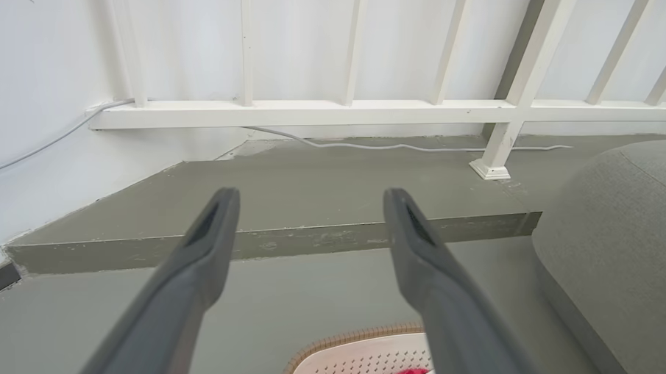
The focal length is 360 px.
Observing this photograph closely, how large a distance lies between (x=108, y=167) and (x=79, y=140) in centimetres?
8.8

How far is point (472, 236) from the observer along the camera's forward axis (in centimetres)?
81.4

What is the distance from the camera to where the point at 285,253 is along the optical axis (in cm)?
71.6

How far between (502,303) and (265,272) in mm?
442

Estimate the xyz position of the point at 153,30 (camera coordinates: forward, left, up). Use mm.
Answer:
(629, 331, 292)

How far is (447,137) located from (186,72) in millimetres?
713

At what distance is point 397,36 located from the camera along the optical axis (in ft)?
2.87

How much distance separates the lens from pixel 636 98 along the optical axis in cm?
97.5

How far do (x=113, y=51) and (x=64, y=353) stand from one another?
500 mm

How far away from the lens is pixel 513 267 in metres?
0.77

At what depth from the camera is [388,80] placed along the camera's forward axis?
36.50 inches

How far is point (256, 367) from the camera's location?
0.54m

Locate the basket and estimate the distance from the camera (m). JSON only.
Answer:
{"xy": [344, 368], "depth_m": 0.478}

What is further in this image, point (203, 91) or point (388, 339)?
point (203, 91)

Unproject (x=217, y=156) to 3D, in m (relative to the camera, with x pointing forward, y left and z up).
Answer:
(0.884, 0.289, 0.077)

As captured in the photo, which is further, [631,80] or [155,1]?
[631,80]

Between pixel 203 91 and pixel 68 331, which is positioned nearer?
pixel 68 331

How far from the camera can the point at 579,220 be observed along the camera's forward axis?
0.57 metres
